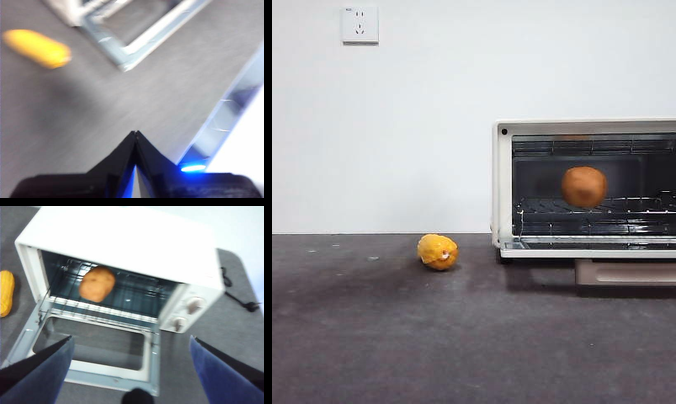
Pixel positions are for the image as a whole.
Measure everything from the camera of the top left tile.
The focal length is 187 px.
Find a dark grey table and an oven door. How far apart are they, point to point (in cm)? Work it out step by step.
Dark grey table: pixel (83, 112), depth ≈ 38.4 cm
Oven door: pixel (124, 61), depth ≈ 38.1 cm
Difference across the image ≈ 13.2 cm
Depth difference = 38.4 - 38.1 = 0.3 cm
Total distance = sqrt(difference across the image^2 + depth difference^2) = sqrt(13.2^2 + 0.3^2) = 13.2 cm
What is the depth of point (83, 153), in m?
0.36
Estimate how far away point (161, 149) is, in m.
0.38
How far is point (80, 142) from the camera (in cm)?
36.5
